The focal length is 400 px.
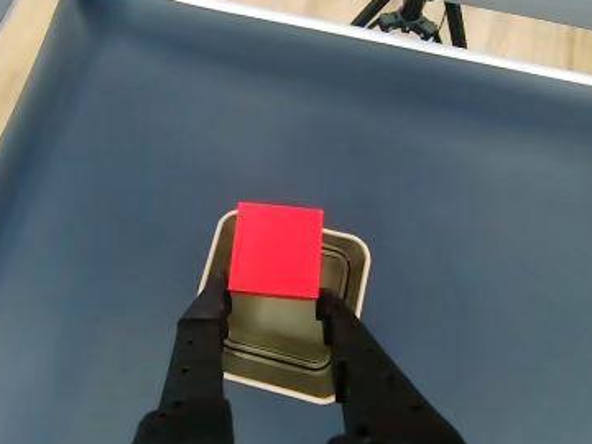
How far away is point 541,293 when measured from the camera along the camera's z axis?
0.799ft

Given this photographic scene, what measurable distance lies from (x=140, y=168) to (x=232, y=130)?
0.064 meters

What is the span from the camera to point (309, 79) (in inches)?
10.60

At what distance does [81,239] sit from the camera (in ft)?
0.821

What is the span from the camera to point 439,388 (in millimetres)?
235

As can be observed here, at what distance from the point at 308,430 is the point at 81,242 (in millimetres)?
174

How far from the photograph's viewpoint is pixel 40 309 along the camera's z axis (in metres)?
0.243

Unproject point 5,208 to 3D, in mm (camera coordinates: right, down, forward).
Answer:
(-185, -9, 253)

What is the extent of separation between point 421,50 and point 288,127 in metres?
0.108

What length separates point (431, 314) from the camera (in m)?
0.241

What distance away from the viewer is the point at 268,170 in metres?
0.257

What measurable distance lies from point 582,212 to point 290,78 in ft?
0.662

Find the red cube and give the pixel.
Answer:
(277, 250)

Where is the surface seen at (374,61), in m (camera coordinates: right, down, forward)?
(0.053, -0.110, 0.271)

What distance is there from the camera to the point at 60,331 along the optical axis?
0.241 m
